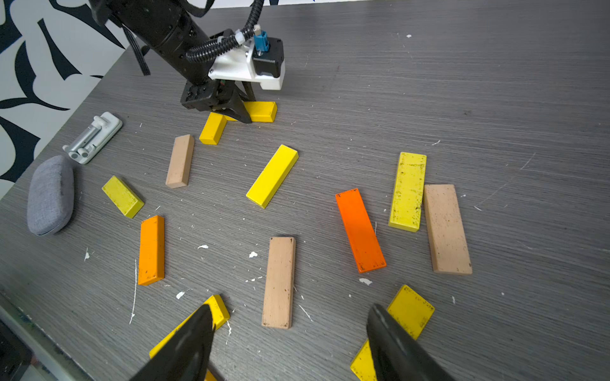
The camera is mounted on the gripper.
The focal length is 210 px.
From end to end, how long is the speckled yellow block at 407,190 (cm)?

approx. 8.9 centimeters

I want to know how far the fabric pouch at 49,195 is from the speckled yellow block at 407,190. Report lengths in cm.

approx. 57.9 centimeters

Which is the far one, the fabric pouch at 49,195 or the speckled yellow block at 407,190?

the fabric pouch

